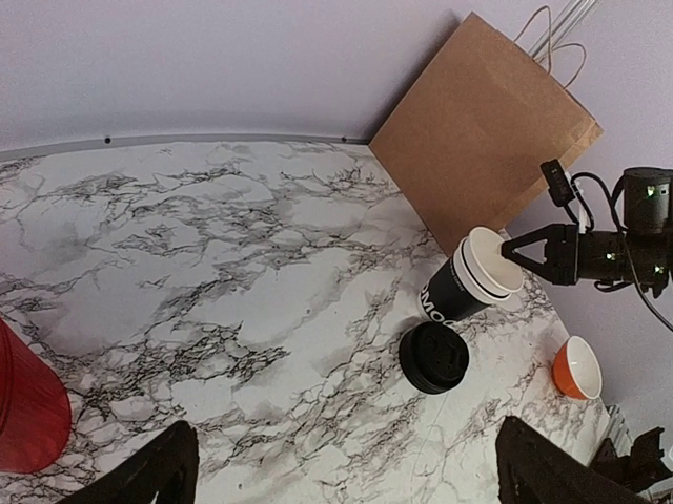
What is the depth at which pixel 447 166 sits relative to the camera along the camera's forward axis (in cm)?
52.7

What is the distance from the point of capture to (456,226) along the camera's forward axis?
0.536 m

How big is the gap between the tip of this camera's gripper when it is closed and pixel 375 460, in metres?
0.278

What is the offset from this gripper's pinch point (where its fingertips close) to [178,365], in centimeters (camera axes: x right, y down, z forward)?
(-15.3, 4.6, 20.1)

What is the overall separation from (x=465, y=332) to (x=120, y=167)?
0.516 m

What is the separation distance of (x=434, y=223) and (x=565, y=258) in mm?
258

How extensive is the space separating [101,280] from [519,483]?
0.368m

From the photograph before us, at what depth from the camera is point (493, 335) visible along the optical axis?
0.506 m

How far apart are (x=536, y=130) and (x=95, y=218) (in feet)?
1.821

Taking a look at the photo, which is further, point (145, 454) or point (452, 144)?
point (452, 144)

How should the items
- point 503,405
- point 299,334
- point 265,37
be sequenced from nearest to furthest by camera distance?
1. point 299,334
2. point 265,37
3. point 503,405

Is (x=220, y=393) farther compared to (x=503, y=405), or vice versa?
(x=503, y=405)

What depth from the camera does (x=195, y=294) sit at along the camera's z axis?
0.341 m

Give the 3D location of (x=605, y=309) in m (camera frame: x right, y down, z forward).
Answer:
(0.549, 0.106, 0.599)

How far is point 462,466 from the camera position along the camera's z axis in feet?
1.169

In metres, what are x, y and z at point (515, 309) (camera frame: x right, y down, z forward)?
(0.304, 0.089, 0.570)

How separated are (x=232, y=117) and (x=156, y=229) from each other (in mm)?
232

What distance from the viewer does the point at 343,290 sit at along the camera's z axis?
1.409 feet

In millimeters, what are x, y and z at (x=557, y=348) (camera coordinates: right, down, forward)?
(403, 168, 569)

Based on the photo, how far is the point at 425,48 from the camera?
522 mm

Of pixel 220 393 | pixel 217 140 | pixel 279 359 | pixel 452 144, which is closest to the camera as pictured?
pixel 220 393

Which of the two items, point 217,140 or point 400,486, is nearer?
point 400,486

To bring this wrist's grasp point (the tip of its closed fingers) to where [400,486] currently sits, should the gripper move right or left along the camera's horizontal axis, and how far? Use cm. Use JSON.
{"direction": "right", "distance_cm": 5.9}

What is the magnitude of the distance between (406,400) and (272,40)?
1.587 ft

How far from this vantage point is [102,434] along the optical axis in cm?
22.7

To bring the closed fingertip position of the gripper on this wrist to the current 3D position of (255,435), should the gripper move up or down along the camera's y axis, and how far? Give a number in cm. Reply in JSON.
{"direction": "down", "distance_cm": 10.8}

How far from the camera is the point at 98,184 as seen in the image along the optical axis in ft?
1.149
